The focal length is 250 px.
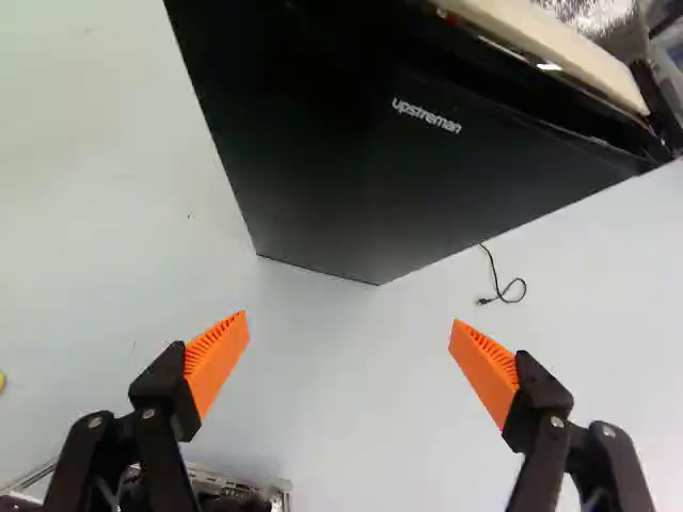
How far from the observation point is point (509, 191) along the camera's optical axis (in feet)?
1.060

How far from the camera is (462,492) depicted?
2.939 ft

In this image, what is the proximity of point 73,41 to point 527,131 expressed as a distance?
4.971ft

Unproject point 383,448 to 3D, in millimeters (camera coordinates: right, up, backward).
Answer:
(108, -604, -858)

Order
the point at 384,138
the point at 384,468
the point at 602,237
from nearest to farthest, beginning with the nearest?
the point at 384,138, the point at 384,468, the point at 602,237

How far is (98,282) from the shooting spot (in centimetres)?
73.8

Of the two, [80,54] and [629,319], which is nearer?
[80,54]

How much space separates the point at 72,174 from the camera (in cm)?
77.4

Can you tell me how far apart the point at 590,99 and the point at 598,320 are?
1.466 metres

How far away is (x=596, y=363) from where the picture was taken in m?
1.163

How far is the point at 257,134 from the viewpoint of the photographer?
1.039 ft

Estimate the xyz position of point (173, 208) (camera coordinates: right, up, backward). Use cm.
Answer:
(-58.5, 19.9, -83.3)

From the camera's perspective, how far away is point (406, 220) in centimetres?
44.5

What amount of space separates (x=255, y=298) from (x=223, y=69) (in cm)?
69.1

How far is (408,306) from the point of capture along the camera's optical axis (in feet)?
3.232

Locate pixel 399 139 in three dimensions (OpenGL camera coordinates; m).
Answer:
(0.053, 0.142, -0.279)

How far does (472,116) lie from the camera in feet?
0.782

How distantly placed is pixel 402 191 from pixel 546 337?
1.173 meters

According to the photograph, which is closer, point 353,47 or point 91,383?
point 353,47

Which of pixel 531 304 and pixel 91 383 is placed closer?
pixel 91 383

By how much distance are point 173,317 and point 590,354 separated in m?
1.716

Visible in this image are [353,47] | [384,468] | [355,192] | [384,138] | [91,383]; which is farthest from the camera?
[384,468]

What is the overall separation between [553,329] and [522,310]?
181mm
